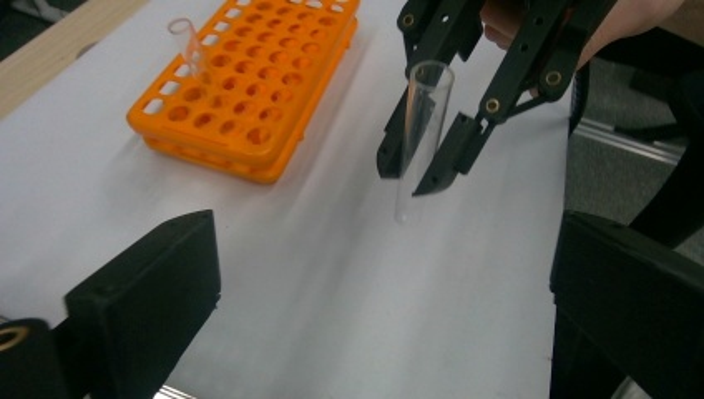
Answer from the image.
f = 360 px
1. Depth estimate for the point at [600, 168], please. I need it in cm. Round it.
About 120 centimeters
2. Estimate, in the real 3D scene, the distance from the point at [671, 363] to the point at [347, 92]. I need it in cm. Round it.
About 34 centimeters
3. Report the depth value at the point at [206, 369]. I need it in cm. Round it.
About 23 centimeters
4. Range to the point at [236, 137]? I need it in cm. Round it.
About 27 centimeters
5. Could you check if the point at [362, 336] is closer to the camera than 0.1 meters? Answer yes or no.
No
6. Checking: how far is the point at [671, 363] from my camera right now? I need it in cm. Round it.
About 6 centimeters
